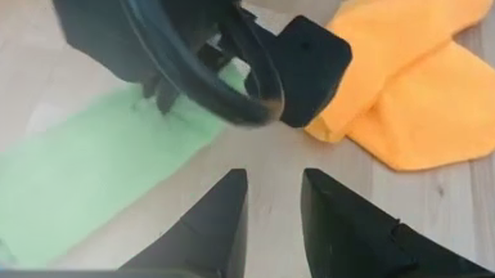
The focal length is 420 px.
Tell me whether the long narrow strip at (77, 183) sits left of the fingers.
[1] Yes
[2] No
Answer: [1]
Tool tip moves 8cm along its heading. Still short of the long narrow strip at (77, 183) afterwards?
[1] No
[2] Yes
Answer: [2]
